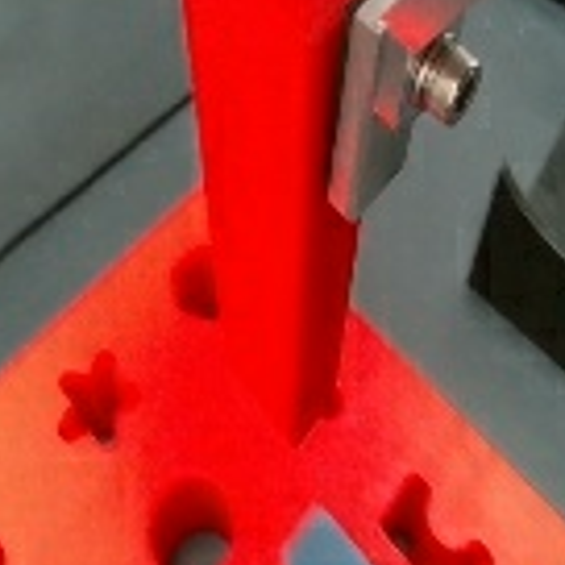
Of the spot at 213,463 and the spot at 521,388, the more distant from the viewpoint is the spot at 521,388.
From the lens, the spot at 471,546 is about 280 mm away.
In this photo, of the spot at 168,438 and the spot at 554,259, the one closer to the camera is the spot at 168,438.
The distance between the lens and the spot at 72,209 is 418 mm.
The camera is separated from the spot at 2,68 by 389 mm.
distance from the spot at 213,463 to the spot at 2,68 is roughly 236 mm
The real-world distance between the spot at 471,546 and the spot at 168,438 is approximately 135 mm.
